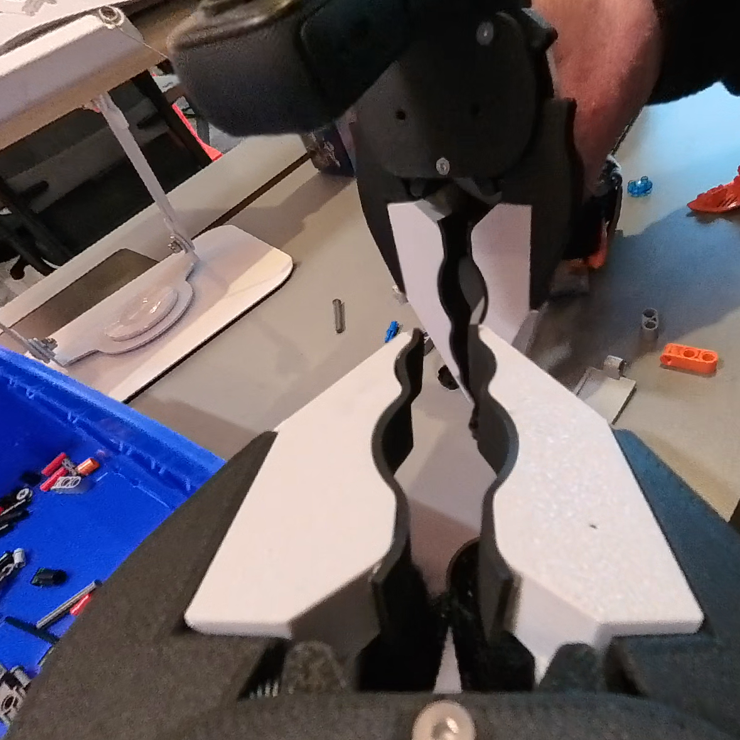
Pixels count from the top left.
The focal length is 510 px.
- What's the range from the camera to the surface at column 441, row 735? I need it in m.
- Estimated at 0.05 metres.
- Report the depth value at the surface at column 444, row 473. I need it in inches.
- Somewhere near 9 inches.
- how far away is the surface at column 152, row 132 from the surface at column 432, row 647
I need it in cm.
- roughly 158 centimetres
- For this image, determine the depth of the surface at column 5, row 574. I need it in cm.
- 30 centimetres.
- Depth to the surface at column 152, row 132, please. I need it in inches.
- Somewhere near 58 inches.
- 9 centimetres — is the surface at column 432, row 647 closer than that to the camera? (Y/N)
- N
